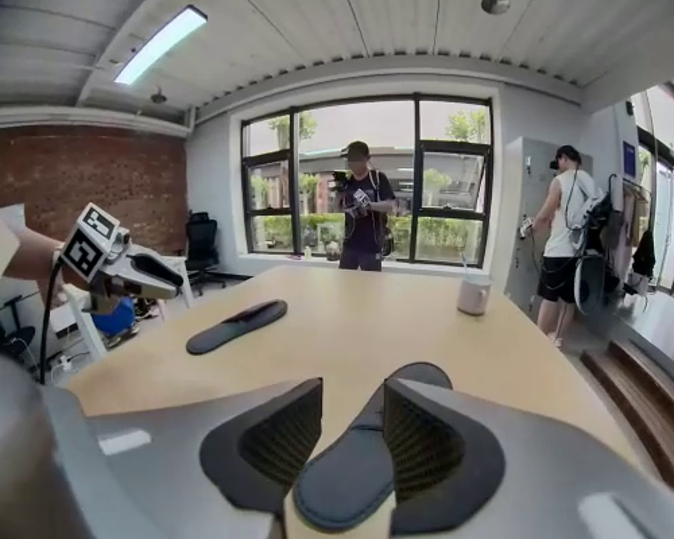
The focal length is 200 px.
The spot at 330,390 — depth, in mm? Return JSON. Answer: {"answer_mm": 278}
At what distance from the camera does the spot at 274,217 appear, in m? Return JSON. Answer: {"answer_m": 2.924}
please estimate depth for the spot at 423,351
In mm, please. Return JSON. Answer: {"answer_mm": 352}
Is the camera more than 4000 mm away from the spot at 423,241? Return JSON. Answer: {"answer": false}
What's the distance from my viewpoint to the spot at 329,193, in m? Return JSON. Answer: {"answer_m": 2.575}
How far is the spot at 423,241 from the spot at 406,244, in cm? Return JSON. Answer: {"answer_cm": 22.8}
